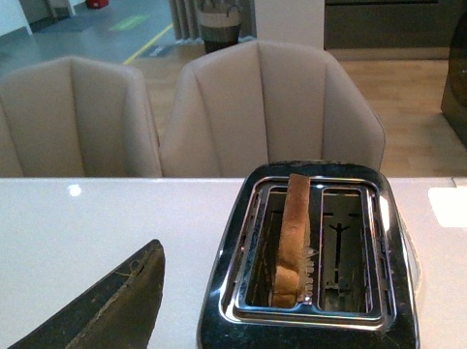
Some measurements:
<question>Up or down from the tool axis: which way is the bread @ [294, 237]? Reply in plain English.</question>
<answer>In the end effector's frame, the vertical direction toward the bread @ [294, 237] is down.</answer>
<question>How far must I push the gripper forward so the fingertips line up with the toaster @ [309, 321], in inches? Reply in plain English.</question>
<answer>Along the gripper's pointing direction, the toaster @ [309, 321] lies ahead of the fingertips by 3.8 in.</answer>
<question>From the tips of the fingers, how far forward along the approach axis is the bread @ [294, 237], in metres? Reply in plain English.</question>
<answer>The forward distance from the fingertips along the tool axis to the bread @ [294, 237] is 0.149 m.</answer>
